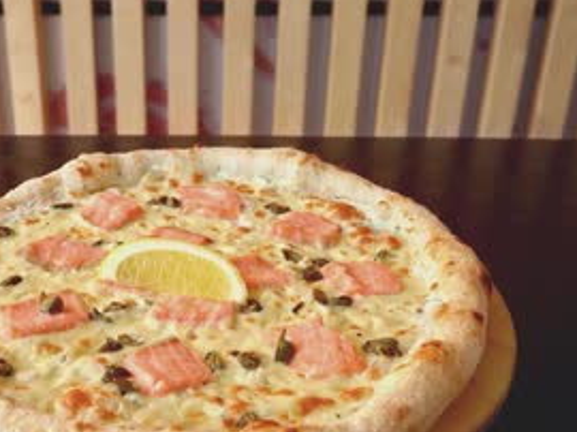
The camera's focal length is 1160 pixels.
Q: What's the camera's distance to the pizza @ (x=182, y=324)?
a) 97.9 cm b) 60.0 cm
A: b)
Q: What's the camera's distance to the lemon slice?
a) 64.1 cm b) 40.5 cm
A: a)
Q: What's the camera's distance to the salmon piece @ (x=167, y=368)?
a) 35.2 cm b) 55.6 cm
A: b)
